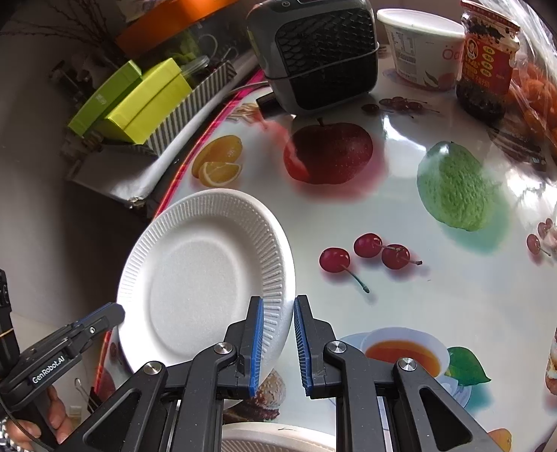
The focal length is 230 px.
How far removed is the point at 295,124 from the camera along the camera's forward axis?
8.97 inches

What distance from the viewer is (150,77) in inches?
10.73

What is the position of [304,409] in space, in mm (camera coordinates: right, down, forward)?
(17, 116, 112)

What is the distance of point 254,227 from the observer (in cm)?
15.3

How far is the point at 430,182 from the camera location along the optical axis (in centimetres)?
15.2

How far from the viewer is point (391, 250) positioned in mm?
141

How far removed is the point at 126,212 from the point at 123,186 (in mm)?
703

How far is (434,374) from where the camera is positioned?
9.5 centimetres

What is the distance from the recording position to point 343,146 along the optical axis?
194mm

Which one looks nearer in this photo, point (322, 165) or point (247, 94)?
point (322, 165)

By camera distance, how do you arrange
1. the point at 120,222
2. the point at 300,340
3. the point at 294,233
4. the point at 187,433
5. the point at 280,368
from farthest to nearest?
1. the point at 120,222
2. the point at 294,233
3. the point at 280,368
4. the point at 300,340
5. the point at 187,433

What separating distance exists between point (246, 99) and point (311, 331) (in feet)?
0.982

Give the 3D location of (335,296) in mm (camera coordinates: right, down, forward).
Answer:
(37, 45, 141)

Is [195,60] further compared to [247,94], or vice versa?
[195,60]

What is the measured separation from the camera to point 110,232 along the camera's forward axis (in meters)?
0.839

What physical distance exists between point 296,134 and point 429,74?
0.597 feet

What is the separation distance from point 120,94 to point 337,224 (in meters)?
0.380
